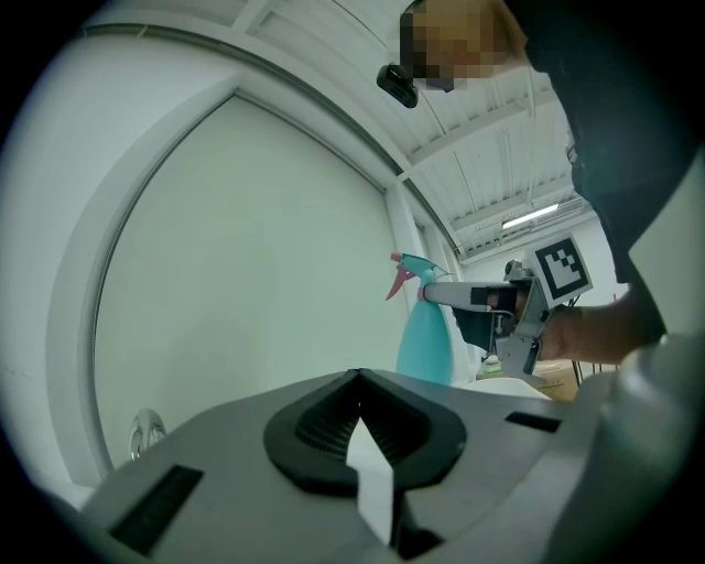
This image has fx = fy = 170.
depth of the bottle (millimetres): 186
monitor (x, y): Not in frame
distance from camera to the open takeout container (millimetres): Open takeout container not found
